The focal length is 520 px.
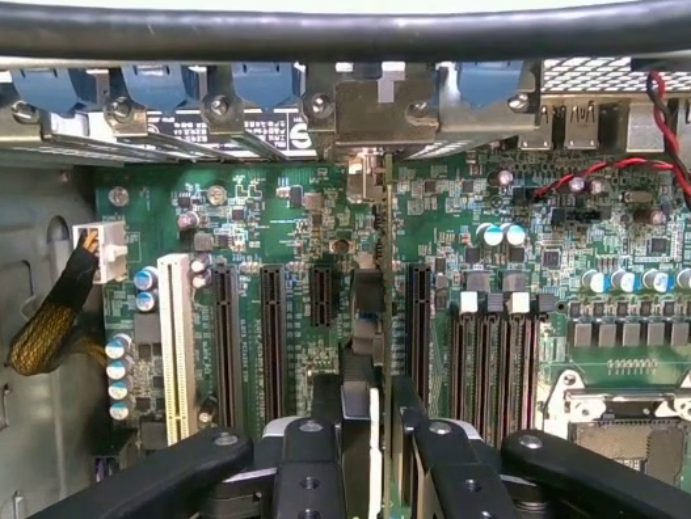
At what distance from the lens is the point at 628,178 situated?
219 mm

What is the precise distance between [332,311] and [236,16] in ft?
0.544

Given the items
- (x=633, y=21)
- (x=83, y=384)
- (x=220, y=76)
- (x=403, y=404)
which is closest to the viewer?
(x=633, y=21)

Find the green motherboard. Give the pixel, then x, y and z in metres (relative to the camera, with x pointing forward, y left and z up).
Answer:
(534, 236), at (0.221, -0.080, 0.010)

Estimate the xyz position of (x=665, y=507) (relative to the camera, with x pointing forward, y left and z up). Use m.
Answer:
(0.083, -0.050, -0.039)

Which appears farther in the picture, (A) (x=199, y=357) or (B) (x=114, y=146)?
(A) (x=199, y=357)

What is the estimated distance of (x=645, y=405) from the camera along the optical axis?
0.758 feet

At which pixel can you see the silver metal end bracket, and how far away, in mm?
(371, 113), 106 mm

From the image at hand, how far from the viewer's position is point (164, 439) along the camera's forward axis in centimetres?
22.2

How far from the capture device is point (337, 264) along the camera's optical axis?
220 millimetres

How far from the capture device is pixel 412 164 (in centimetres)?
21.6

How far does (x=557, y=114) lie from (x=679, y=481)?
0.570 ft

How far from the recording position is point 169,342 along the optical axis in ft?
0.692

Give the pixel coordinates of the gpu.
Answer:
(366,329)

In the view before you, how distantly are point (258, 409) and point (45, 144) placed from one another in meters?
0.149

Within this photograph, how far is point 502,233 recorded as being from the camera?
0.707ft

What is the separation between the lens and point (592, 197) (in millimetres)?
218

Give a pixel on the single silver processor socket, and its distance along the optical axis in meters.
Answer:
(637, 438), 0.233 meters

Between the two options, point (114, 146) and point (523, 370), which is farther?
point (523, 370)

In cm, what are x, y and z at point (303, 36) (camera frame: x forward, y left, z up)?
(6.5, 0.5, 2.9)

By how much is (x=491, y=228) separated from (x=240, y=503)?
15.3cm
